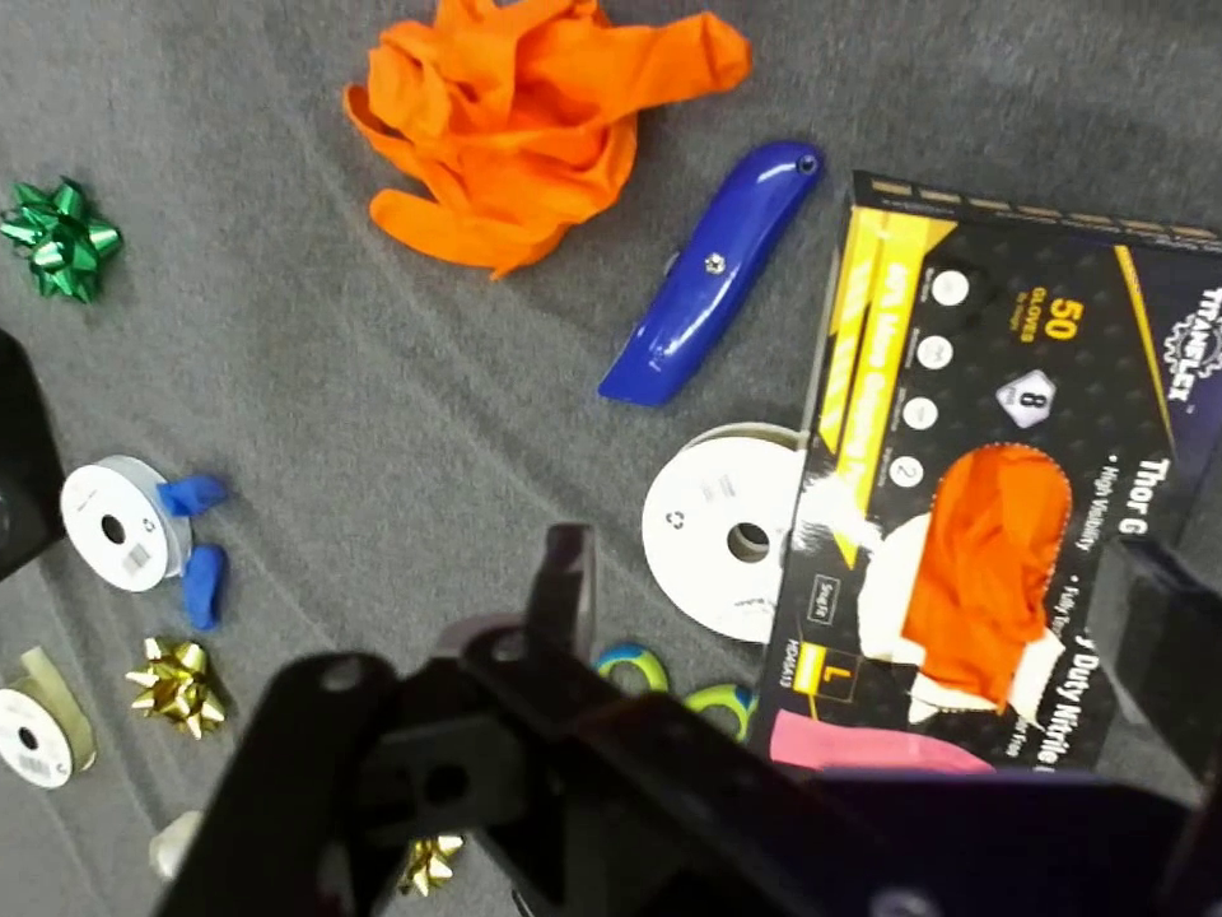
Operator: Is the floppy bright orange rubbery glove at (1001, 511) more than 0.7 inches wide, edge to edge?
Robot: yes
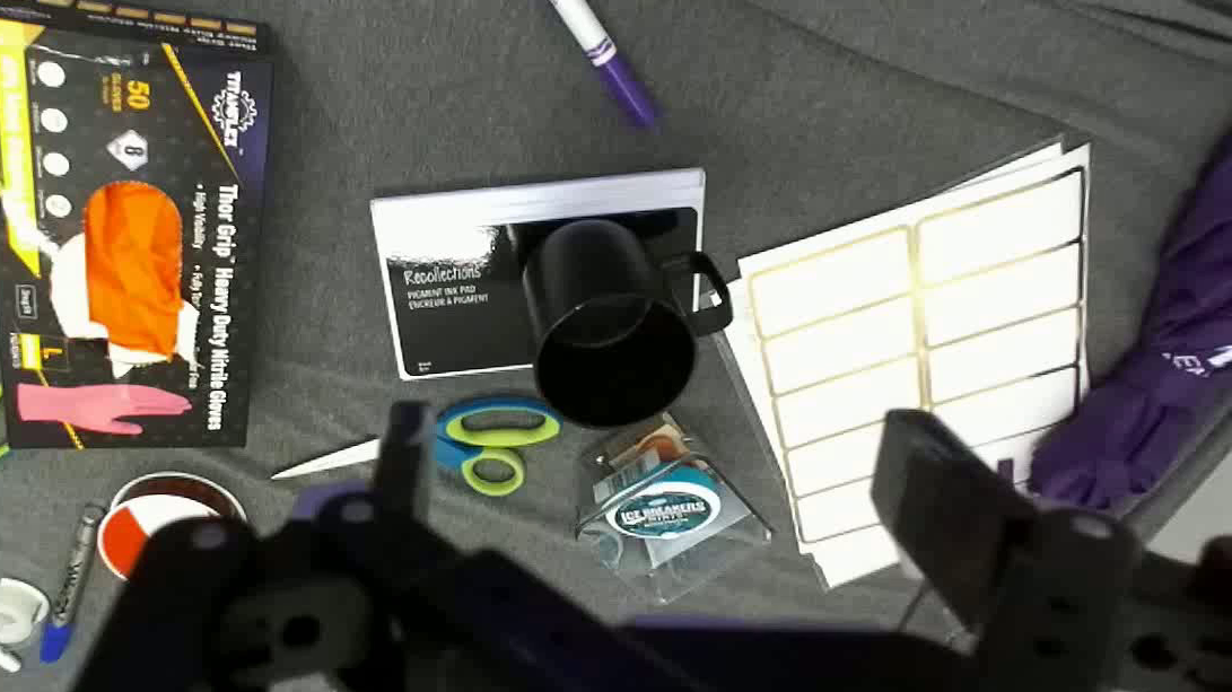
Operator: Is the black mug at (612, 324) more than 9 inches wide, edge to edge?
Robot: no
